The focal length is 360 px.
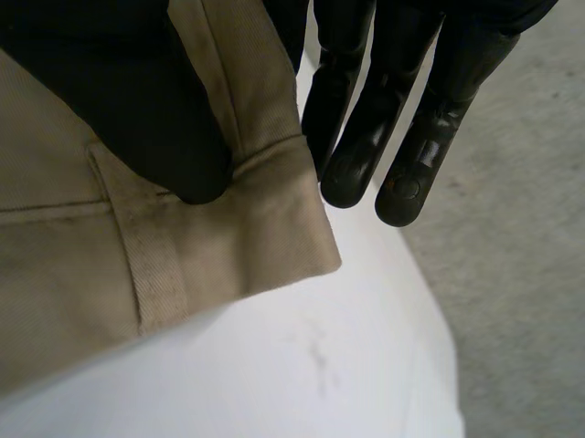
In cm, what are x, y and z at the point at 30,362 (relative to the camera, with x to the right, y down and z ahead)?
(-7.8, 4.4, 10.7)

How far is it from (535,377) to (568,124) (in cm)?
38.9

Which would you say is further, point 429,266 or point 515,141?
point 429,266

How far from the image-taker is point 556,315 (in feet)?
1.736

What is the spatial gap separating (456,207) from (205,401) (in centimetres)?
49.6

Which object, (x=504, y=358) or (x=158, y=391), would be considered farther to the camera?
(x=504, y=358)

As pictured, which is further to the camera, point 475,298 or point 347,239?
point 475,298

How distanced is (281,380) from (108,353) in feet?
0.332

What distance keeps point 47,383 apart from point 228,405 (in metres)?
0.078

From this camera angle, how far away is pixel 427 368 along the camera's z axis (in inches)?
16.09

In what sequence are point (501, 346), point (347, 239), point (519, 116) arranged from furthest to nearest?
point (501, 346) > point (519, 116) > point (347, 239)

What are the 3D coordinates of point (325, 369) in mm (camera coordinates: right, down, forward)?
(24, 102, 238)

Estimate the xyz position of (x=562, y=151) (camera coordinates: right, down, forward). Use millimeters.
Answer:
(364, -86, 475)

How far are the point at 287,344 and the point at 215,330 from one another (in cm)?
5.8

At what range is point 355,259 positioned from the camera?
0.363 m

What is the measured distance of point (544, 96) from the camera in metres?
0.467

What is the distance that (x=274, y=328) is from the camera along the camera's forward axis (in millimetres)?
213

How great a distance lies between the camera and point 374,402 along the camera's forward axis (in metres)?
0.273

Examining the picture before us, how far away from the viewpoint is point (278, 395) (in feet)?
0.630

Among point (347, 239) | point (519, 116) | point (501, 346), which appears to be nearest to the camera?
point (347, 239)

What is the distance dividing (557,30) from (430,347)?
42.8 centimetres

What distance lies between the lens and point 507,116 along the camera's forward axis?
19.25 inches

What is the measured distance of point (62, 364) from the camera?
113mm
